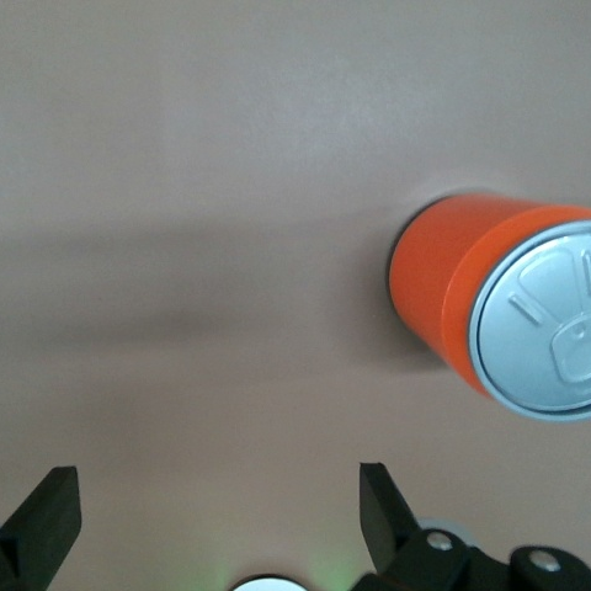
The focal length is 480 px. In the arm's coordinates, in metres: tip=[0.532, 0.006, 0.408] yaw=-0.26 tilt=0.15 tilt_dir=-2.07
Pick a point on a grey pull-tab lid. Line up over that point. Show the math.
Grey pull-tab lid: pixel (557, 320)
Where the gripper would land: (251, 260)
Error right in the image ~ 0.243 m
Error up in the image ~ -0.013 m
Image right, in the arm's axes = (cos(yaw), sin(yaw)) = (cos(-0.26), sin(-0.26)) = (0.966, -0.257)
Image up, in the arm's axes = (-sin(yaw), cos(yaw)) = (0.257, 0.966)
Move = error right * image right + error up * image up = 0.243 * (0.966, -0.257) + (-0.013) * (0.257, 0.966) = (0.231, -0.075) m
Target = tip + move = (0.532, 0.006) + (0.231, -0.075) = (0.763, -0.069) m
Distance to move = sqrt(0.231**2 + (-0.075)**2) = 0.243 m
Lined up already (within 0.02 m)? 0.243 >= 0.02, so no
